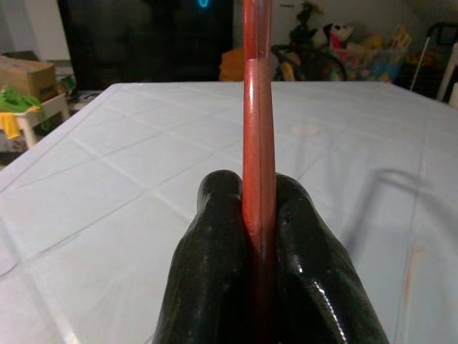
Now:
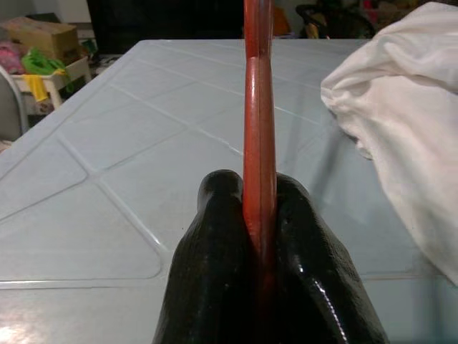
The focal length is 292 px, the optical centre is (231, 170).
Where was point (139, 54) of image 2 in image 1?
[109, 100]
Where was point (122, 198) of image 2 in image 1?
[58, 291]
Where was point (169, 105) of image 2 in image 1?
[131, 163]
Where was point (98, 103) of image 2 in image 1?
[55, 162]
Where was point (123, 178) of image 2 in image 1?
[65, 261]
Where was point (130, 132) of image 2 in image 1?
[83, 200]
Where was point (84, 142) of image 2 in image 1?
[29, 215]
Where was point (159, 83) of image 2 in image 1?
[124, 136]
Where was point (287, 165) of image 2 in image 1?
hidden
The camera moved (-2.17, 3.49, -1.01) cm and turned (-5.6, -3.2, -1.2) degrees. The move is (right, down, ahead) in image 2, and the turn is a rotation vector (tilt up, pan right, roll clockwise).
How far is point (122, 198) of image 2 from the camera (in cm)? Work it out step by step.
In image 1: (58, 291)
Lens distortion: small
Without the rotation = (58, 291) rotated by (5.6, 3.2, 1.2) degrees = (83, 252)
Disparity in y = 252 - 198 = 54 px
Pixels from centre = 252 - 170 = 82 px
Depth = (focal length * move down - pixels from centre * move ahead) / disparity = (292 * 3.49 - 82 * (-1.01)) / 54 = (1019.08 - (-82.82)) / 54 = 1101.9 / 54 = 20.4 cm
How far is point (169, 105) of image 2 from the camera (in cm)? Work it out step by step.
In image 1: (131, 163)
Lens distortion: small
Without the rotation = (131, 163) rotated by (5.6, 3.2, 1.2) degrees = (149, 133)
Disparity in y = 133 - 105 = 28 px
Pixels from centre = 133 - 170 = -37 px
Depth = (focal length * move down - pixels from centre * move ahead) / disparity = (292 * 3.49 - (-37) * (-1.01)) / 28 = (1019.08 - 37.37) / 28 = 981.71 / 28 = 35.1 cm
